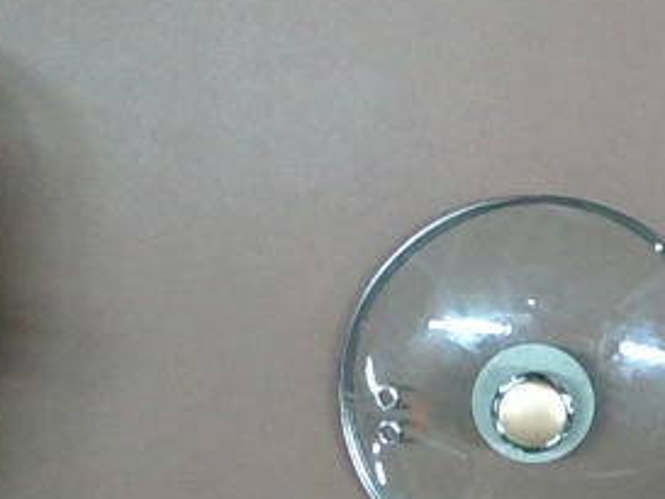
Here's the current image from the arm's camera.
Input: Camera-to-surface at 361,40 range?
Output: Approximately 58.2 cm
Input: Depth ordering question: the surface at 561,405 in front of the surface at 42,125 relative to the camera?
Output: Yes
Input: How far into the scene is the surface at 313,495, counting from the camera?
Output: Approximately 59.8 cm
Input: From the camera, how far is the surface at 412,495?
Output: Approximately 58.5 cm
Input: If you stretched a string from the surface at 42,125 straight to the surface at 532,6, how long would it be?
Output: Approximately 30.9 cm
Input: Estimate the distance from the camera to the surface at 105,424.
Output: Approximately 62.4 cm
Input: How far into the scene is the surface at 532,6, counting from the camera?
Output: Approximately 56.0 cm
